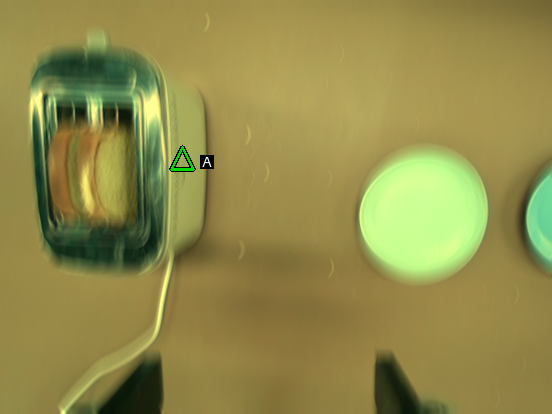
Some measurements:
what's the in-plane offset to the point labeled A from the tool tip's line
13 centimetres to the left and 12 centimetres up.
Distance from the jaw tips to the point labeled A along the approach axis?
30 centimetres.
